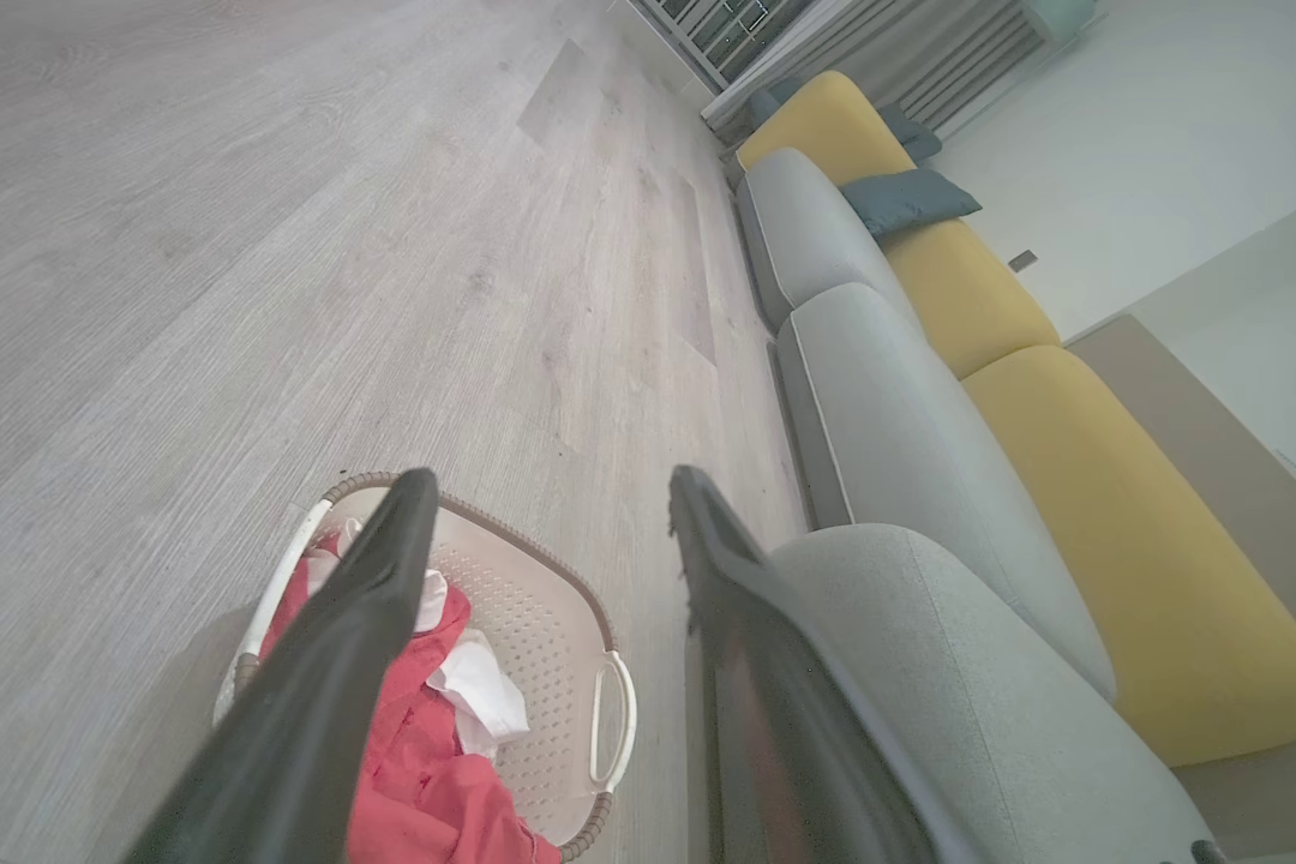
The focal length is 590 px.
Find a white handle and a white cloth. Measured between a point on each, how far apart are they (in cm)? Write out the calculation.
White handle: at (607, 778), depth ≈ 45.4 cm
White cloth: at (469, 679), depth ≈ 52.4 cm
Gap across the image ≈ 12.8 cm
Depth gap = 52.4 - 45.4 = 7.0 cm
Total distance = sqrt(gap across the image^2 + depth gap^2) = sqrt(12.8^2 + 7.0^2) = 14.6 cm
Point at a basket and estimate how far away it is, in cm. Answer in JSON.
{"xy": [539, 616], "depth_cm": 57.8}
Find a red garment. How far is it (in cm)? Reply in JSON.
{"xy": [432, 775], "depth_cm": 46.0}
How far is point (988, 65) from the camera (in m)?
3.384
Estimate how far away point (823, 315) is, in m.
1.787
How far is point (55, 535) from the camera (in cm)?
43.7
